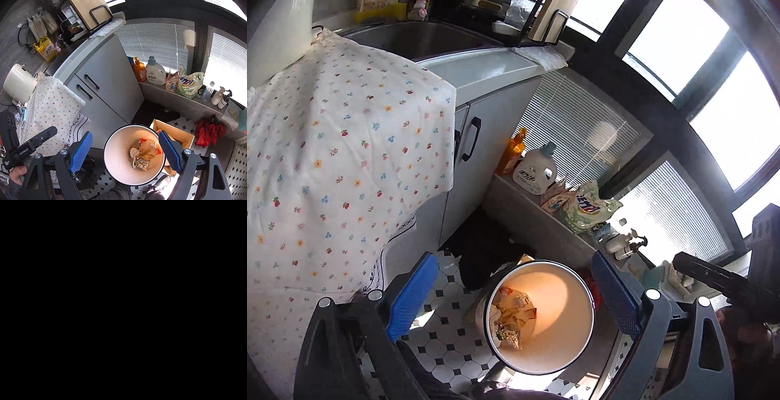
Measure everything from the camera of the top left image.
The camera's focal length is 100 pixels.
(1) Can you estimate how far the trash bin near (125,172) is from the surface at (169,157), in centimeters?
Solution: 39.7 centimeters
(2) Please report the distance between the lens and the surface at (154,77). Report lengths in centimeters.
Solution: 72.5 centimeters
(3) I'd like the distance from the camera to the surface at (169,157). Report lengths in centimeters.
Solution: 7.4 centimeters
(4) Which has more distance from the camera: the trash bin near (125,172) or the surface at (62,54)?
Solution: The surface at (62,54)
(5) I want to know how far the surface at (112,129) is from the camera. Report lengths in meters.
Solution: 0.794 meters
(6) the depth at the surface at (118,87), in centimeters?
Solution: 66.9 centimeters
